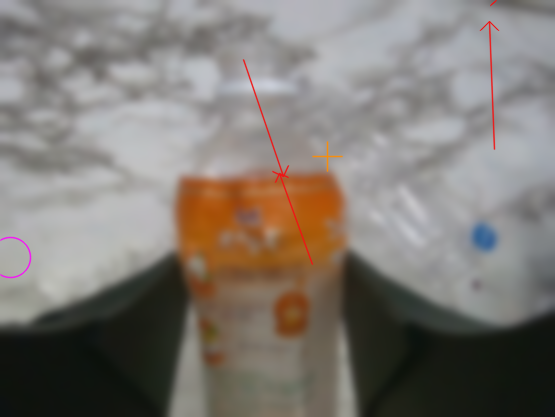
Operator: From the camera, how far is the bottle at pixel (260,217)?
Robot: ~102 mm
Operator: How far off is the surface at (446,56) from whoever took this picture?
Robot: ~357 mm
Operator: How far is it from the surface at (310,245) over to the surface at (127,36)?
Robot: ~275 mm
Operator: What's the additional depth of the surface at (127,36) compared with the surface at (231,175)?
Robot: ~176 mm
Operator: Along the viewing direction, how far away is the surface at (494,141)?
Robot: ~349 mm
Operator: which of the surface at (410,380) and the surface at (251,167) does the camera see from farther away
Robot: the surface at (251,167)
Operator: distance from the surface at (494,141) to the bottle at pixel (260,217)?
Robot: ~345 mm
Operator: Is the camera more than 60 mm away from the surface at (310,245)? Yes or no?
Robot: yes
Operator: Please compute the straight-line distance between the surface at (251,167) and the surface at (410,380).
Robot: ~71 mm
